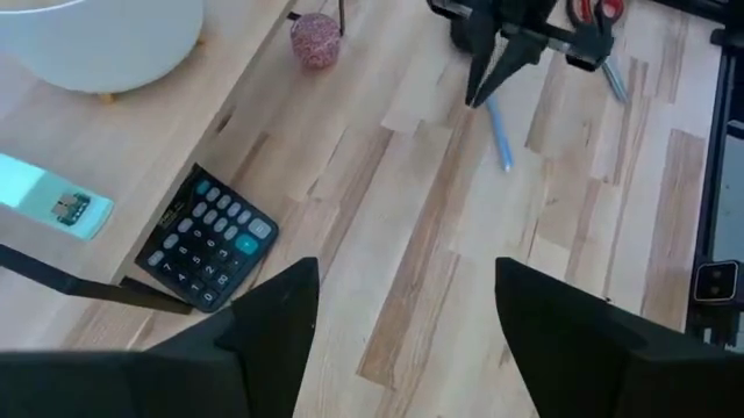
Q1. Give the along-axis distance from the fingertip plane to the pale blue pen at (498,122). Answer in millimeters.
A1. ~410 mm

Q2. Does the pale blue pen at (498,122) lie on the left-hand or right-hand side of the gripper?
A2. Right

